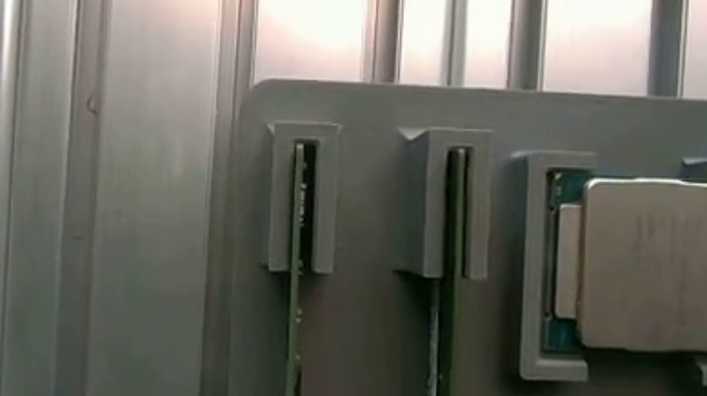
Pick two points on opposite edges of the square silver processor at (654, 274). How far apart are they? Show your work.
Actual size ≈ 4.3 cm
Edges: (652, 352), (657, 181)
Size in the image = √((657 − 652)² + (352 − 181)²) = 171 px
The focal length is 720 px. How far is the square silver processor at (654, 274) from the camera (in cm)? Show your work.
Depth = focal length × actual size / size in the image = 720 × 4.3 / 171 = 18.1 cm
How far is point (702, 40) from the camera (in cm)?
19.9
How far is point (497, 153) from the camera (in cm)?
19.1
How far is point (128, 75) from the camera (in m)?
0.20
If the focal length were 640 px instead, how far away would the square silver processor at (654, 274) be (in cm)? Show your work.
Depth = focal length × actual size / size in the image = 640 × 4.3 / 171 = 16.1 cm
